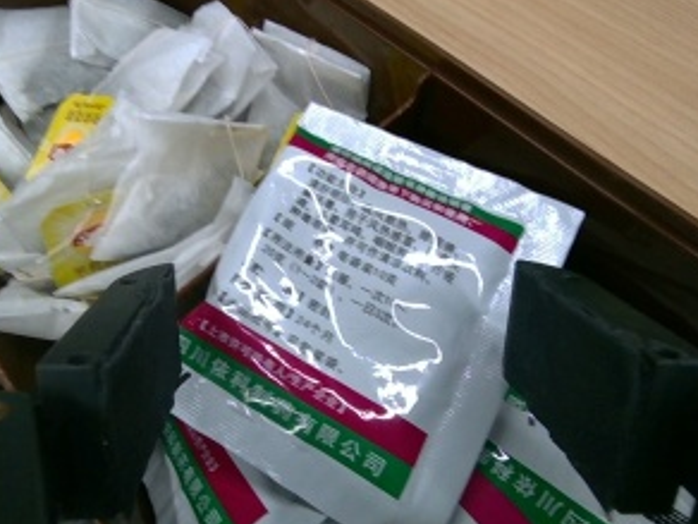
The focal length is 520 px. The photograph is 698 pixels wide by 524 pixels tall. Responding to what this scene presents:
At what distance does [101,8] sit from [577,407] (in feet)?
0.589

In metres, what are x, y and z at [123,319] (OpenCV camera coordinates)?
(-0.033, 0.008, 0.072)

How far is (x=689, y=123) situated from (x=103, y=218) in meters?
0.207

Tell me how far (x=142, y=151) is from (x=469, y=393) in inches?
3.84

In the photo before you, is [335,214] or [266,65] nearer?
[335,214]

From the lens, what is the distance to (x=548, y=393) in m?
0.084

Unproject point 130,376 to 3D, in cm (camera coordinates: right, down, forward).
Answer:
(-3.0, 1.6, 6.8)

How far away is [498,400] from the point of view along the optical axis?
10.8cm

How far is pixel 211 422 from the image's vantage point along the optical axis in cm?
11.0

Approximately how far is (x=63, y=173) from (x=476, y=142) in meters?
0.105

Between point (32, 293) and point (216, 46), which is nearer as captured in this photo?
point (32, 293)

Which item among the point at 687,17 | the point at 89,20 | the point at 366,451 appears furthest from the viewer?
the point at 687,17

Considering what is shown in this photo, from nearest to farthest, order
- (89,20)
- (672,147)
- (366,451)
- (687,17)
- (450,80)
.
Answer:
(366,451) < (450,80) < (89,20) < (672,147) < (687,17)

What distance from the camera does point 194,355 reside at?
0.106 metres

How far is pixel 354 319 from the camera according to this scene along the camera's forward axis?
0.111 m

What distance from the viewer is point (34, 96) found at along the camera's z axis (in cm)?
14.9

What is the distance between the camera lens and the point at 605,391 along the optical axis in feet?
0.239

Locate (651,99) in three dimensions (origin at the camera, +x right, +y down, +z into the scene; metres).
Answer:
(0.114, -0.062, 0.208)

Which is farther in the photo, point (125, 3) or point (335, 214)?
point (125, 3)

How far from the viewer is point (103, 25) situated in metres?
0.163

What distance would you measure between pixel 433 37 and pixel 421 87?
98 mm

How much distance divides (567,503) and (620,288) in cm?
5.7

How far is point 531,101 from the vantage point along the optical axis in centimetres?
20.7
